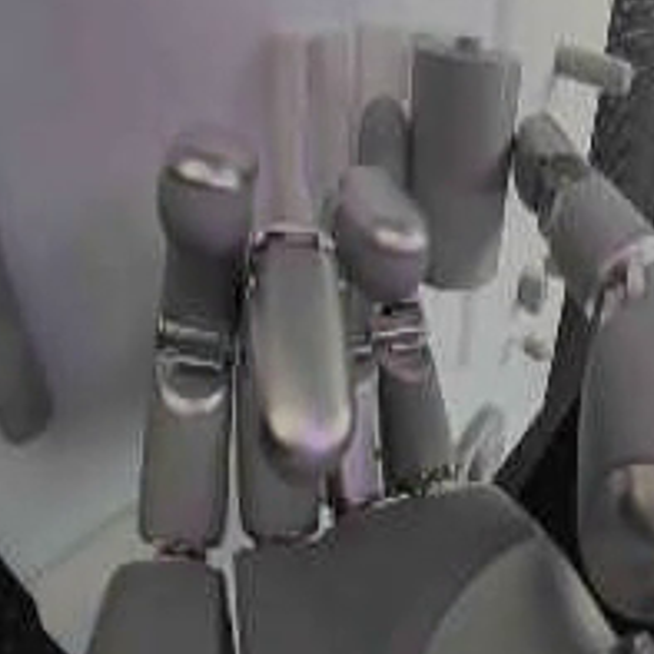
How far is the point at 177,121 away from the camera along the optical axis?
0.11 metres

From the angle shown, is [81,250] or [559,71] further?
[559,71]

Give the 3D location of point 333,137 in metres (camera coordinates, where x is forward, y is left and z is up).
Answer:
(0.133, -0.001, 0.046)

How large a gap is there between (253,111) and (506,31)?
12.3 cm

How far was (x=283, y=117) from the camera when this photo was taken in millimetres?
122

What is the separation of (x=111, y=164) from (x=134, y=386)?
0.164 feet

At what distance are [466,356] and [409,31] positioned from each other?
6.11 inches

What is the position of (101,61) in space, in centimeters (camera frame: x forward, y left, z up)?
(9.0, 5.4, 4.4)

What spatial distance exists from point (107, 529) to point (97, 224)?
0.08 metres

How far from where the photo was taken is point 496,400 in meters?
0.32

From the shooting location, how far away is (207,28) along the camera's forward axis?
0.10 meters

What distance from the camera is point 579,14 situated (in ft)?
0.67

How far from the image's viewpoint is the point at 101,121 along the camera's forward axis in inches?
3.74

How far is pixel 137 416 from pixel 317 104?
9.1 cm

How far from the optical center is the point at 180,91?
10.3 centimetres

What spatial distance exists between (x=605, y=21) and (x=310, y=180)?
0.26 m

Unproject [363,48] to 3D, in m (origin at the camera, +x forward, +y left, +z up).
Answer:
(0.128, -0.009, 0.069)

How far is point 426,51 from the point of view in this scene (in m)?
0.11

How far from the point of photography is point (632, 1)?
0.26 meters
